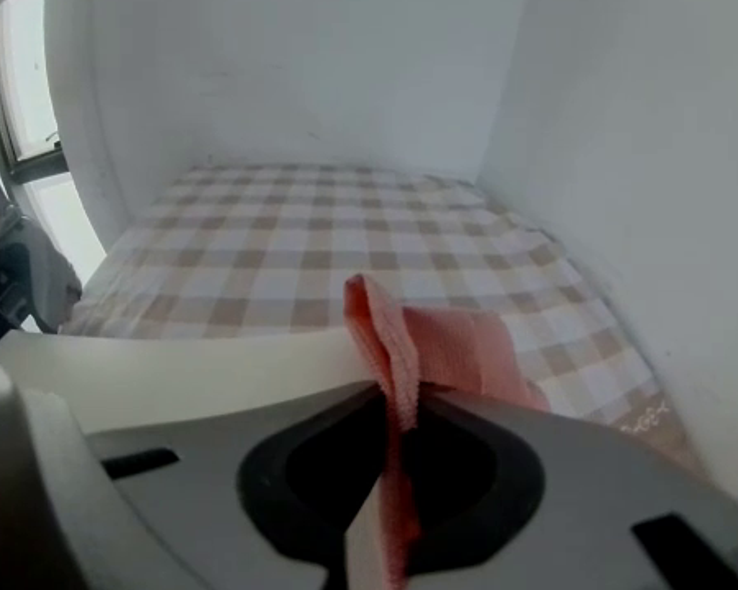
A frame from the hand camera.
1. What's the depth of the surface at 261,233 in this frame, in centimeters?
30.2
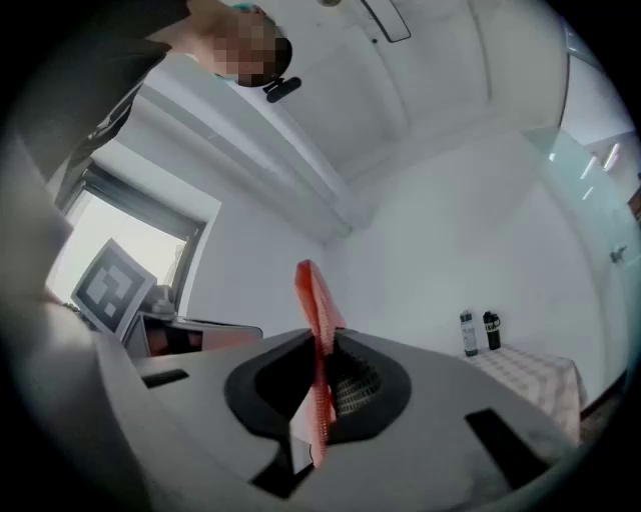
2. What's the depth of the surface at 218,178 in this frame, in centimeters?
74.3
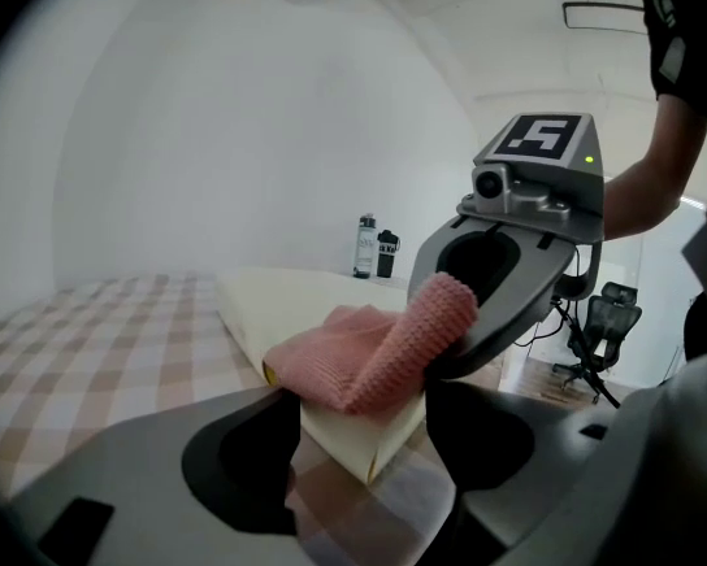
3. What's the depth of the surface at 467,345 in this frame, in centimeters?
9.2
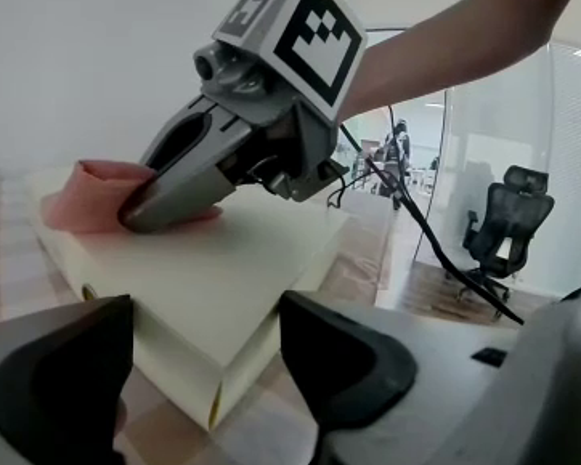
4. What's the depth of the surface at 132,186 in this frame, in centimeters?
12.2
